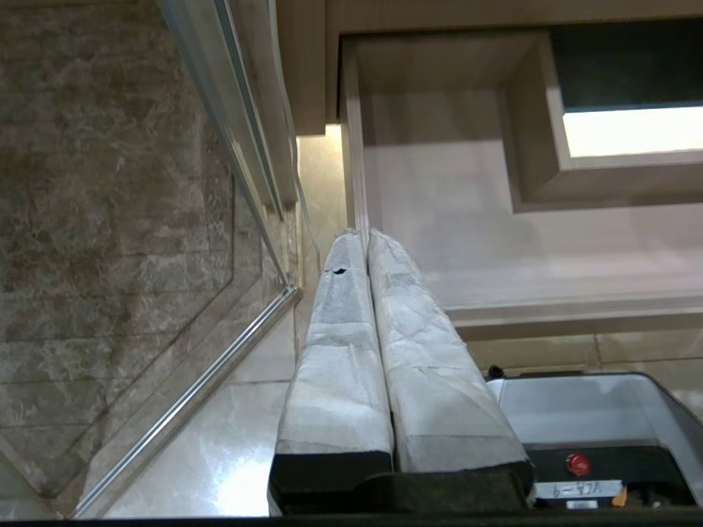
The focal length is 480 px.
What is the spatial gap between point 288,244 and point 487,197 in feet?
1.226

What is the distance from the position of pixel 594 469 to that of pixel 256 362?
55.1 cm

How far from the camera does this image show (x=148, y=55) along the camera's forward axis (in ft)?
3.313

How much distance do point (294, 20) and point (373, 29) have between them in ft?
0.329

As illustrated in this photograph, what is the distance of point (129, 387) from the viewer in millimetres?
822

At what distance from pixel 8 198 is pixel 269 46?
738 mm

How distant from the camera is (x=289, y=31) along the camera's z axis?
0.539 meters

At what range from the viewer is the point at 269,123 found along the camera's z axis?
625mm

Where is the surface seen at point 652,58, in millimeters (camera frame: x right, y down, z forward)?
(482, -331, 799)

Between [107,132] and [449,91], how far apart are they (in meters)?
0.697

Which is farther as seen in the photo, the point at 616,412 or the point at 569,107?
the point at 569,107

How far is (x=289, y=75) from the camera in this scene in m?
0.621

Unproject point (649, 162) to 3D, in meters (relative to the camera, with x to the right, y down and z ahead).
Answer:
(0.356, -0.122, 0.595)

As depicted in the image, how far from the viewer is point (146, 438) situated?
0.791 m

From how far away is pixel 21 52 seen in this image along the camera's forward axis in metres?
1.010

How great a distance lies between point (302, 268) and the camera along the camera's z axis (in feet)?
2.974

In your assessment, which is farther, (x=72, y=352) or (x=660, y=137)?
(x=72, y=352)

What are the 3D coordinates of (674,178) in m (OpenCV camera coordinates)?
(0.420, -0.111, 0.648)

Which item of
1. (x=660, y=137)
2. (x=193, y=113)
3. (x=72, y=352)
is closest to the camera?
(x=660, y=137)

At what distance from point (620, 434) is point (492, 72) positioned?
1.716 ft

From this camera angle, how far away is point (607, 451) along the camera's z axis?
640mm

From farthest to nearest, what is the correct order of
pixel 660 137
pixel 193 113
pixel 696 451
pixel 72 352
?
1. pixel 193 113
2. pixel 72 352
3. pixel 660 137
4. pixel 696 451

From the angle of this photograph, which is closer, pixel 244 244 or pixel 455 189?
pixel 455 189
